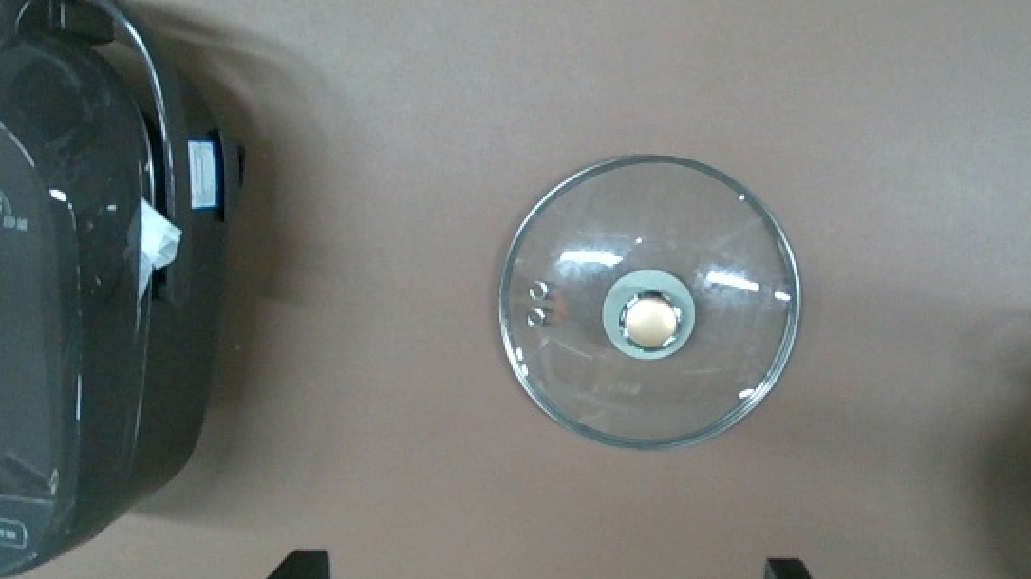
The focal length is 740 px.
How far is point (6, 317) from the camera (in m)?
0.415
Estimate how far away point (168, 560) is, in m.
0.644
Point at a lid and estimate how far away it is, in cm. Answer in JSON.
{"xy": [722, 359], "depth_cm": 60.7}
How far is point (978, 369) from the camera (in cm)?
60.7
